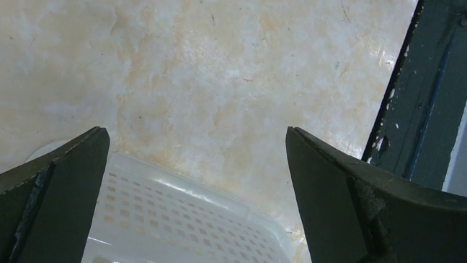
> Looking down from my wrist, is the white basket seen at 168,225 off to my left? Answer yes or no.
Yes.
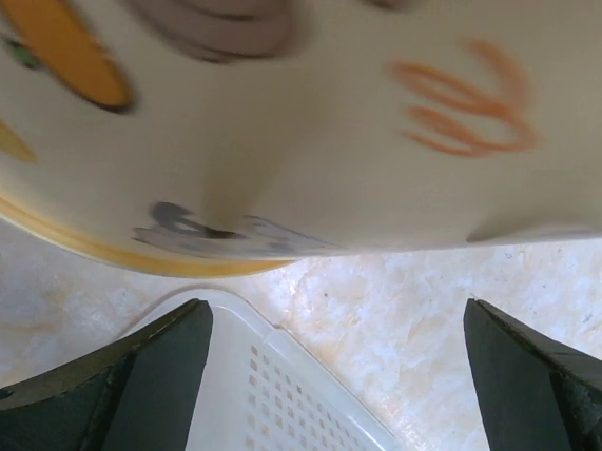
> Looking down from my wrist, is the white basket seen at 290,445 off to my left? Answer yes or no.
Yes.
